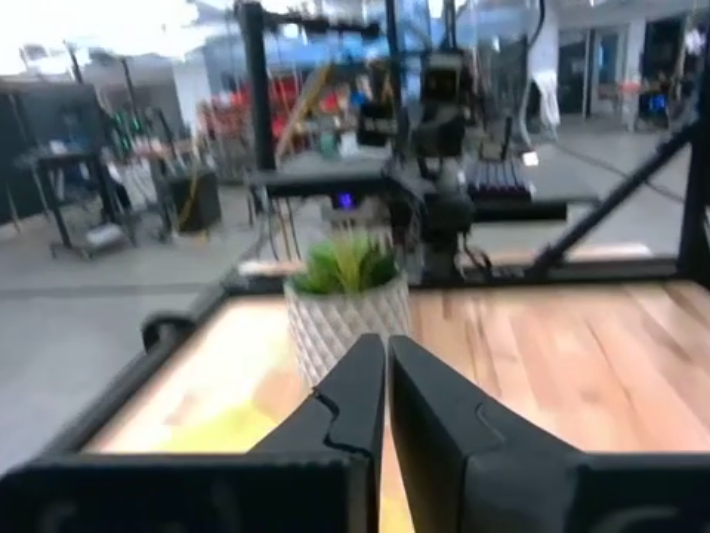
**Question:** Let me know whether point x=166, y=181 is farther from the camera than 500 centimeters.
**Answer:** No

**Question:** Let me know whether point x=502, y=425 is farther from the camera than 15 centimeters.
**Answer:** No

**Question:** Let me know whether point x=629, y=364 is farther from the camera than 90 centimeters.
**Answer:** No

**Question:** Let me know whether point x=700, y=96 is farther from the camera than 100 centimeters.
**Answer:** No

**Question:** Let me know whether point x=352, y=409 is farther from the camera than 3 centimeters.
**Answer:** Yes

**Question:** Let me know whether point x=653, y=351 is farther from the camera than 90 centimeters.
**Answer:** No

